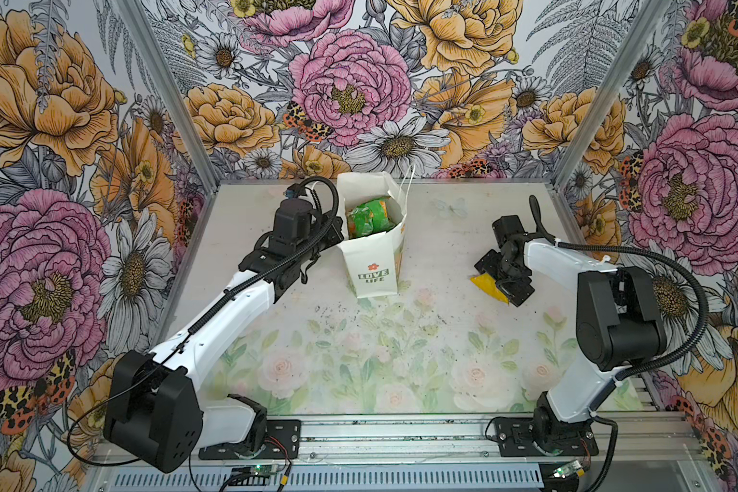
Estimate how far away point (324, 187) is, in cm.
66.6
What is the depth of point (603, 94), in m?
1.001
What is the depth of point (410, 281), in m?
0.995
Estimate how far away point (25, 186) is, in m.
0.597
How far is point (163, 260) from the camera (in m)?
0.993
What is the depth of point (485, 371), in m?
0.848
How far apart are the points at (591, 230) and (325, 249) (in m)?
0.845
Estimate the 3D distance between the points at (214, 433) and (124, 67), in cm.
80.0
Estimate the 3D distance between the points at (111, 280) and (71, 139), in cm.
30.3
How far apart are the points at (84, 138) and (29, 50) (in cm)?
16.8
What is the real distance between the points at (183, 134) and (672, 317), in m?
1.342
